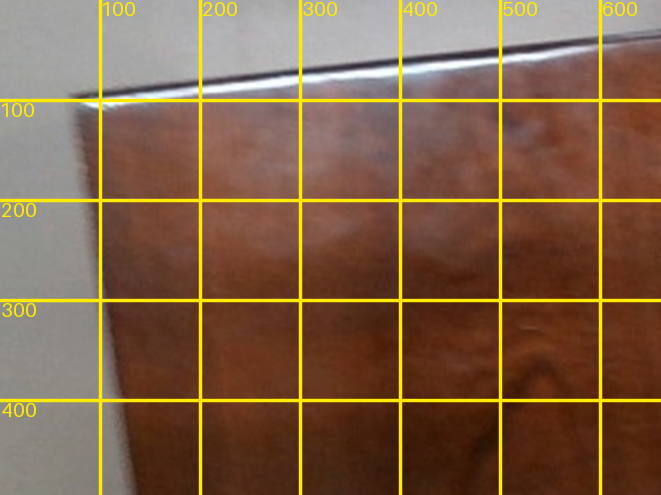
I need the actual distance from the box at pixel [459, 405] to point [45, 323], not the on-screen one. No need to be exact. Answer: 0.31 m.
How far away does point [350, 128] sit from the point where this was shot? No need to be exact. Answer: 0.33 m.
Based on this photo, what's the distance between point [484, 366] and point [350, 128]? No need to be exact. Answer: 0.10 m.
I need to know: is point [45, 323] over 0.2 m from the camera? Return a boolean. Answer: True
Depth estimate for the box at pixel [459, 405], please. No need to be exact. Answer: 0.35 m.
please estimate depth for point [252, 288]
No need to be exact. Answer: 0.35 m.
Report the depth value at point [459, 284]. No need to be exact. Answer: 0.34 m.
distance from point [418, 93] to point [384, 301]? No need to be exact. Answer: 0.08 m.
